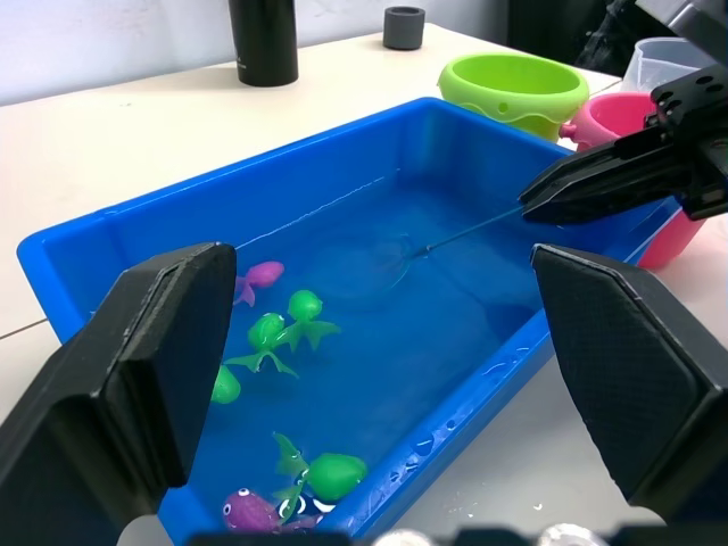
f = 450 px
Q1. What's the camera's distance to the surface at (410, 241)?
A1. About 314 mm

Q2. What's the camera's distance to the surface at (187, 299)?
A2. About 68 mm

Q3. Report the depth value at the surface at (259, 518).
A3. About 156 mm

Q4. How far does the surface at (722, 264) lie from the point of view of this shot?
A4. About 319 mm

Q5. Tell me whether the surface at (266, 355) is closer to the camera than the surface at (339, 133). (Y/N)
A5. Y

